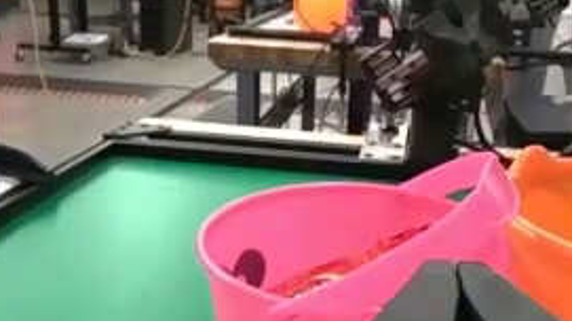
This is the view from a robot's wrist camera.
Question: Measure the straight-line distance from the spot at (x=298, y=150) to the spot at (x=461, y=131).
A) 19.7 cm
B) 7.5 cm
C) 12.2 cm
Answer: A)

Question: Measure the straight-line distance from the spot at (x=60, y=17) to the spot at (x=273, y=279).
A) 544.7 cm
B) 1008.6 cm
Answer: A)

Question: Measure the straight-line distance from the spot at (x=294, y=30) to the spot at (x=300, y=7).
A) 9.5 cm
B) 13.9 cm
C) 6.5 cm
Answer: A)

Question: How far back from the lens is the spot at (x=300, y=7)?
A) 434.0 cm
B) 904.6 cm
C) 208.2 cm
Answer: C)

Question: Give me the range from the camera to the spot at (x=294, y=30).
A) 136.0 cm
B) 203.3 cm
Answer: B)

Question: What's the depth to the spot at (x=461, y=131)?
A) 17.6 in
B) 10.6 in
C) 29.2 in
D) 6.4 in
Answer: C)

